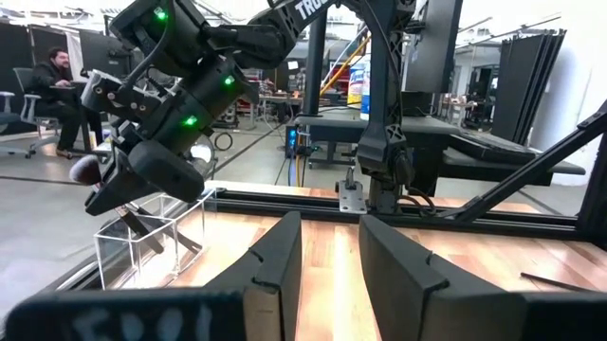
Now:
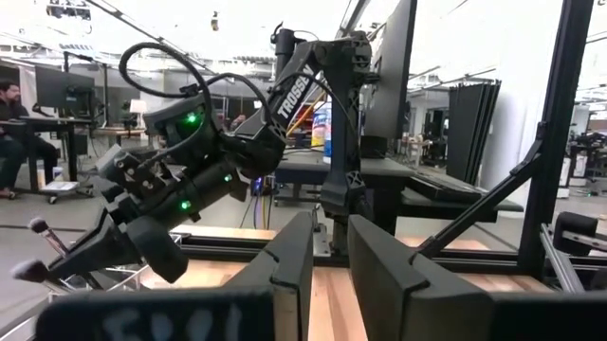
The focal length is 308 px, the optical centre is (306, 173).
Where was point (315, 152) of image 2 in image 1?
[351, 109]
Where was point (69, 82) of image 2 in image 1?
[110, 46]
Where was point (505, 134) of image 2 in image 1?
[565, 92]
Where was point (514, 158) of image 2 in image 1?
[573, 120]
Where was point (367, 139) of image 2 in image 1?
[408, 95]
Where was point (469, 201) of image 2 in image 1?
[521, 161]
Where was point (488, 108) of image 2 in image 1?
[547, 62]
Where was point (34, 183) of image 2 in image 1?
[87, 144]
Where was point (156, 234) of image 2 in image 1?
moved
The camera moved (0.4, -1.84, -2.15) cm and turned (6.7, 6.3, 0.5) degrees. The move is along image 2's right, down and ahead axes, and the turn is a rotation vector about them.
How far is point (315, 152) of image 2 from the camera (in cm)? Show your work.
Same point in image 1: (351, 109)
Lens distortion: small
Corrected for the turn = (351, 109) rotated by (-6.7, -6.3, -0.5) degrees = (316, 146)
Disparity in y = 146 - 152 = -6 px, too small to triangulate
Depth by eye ≈ 113.4 cm
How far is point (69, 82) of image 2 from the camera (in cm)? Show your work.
Same point in image 1: (110, 46)
Lens distortion: small
Corrected for the turn = (110, 46) rotated by (-6.7, -6.3, -0.5) degrees = (67, 80)
Disparity in x = 67 - 69 = -2 px, too small to triangulate
Depth by eye ≈ 337.1 cm
